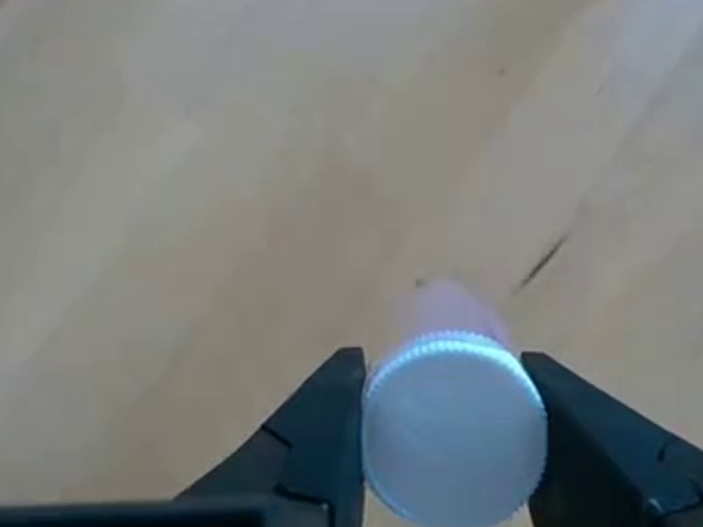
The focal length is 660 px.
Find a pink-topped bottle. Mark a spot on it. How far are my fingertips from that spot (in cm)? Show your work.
Where the fingertips would meet: at (450, 391), depth ≈ 11.0 cm
Pink-topped bottle: at (453, 425), depth ≈ 9.0 cm
Forward = object depth - fingertip depth = 9.0 - 11.0 = -2.0 cm
Right of the fingertips ≈ -0.1 cm
Down from the fingertips ≈ 0.1 cm
Straight-line distance = √(forward² + right² + down²) = √((-2.0)² + (-0.1)² + 0.1²) = 2.0 cm
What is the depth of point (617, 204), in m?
0.282
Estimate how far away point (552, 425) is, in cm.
8.4
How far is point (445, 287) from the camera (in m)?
0.276
